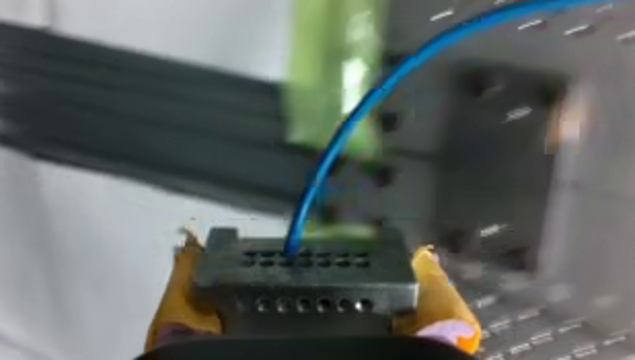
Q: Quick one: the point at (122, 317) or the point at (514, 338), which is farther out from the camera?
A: the point at (122, 317)
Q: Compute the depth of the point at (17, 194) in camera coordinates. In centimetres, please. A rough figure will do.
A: 47 cm
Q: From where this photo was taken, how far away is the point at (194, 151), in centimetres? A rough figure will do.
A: 38 cm
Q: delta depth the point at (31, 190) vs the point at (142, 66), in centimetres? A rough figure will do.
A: 7 cm
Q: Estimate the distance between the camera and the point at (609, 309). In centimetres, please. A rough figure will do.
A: 30 cm
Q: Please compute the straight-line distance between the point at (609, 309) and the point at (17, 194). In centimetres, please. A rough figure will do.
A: 41 cm
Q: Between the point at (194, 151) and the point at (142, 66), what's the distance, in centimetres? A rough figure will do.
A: 6 cm
